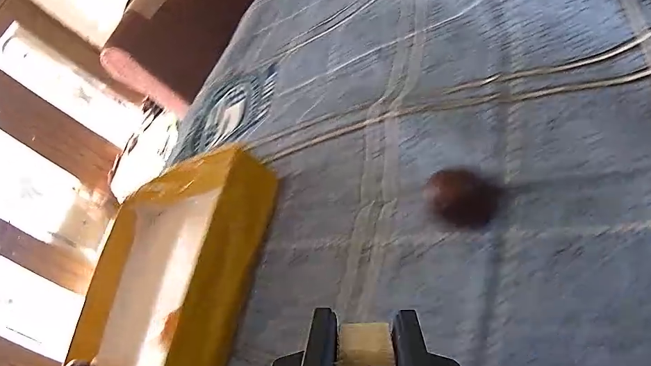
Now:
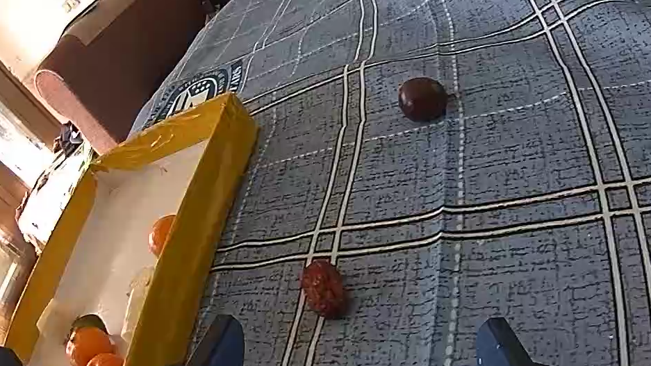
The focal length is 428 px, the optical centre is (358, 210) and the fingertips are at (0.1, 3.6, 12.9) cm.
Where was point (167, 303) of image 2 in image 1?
out of view
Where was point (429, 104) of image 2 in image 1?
[465, 213]
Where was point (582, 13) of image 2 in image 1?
out of view
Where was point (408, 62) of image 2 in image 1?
[453, 112]
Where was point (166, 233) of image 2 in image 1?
[172, 325]
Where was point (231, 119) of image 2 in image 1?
[238, 180]
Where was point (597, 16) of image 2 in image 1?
out of view
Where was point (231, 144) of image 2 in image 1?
[241, 213]
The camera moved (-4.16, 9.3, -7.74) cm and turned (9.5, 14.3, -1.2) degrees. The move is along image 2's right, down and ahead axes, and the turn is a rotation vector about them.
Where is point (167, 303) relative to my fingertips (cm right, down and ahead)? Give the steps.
Same point in image 1: out of view, so can't triangulate
Depth: about 22.2 cm
Right of the camera: about -10.9 cm
Down from the camera: about 5.3 cm
Offset = (right, down, depth) - fingertips = (-10.9, 5.3, 22.2) - (0.1, 3.6, 12.9) = (-11.0, 1.7, 9.3) cm
Would the fingertips close on that exact spot? no
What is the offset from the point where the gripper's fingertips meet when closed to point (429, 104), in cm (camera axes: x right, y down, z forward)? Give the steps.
Same point in image 1: (465, 213)
Lens distortion: small
Corrected for the turn = (465, 213) rotated by (-9.5, -14.3, 1.2) degrees = (356, 285)
Parallax in y = 285 - 104 = 181 px
Pixels from centre = 285 - 210 = 75 px
Depth = (focal length * move down - pixels from centre * move ahead) / parallax = (428 * 9.3 - 75 * (-7.74)) / 181 = (3980.4 - (-580.5)) / 181 = 4560.9 / 181 = 25.2 cm
Right of the camera: about 4.3 cm
Down from the camera: about -6.5 cm
Offset = (right, down, depth) - fingertips = (4.3, -6.5, 25.2) - (0.1, 3.6, 12.9) = (4.2, -10.1, 12.3) cm
Would the fingertips close on that exact spot? no
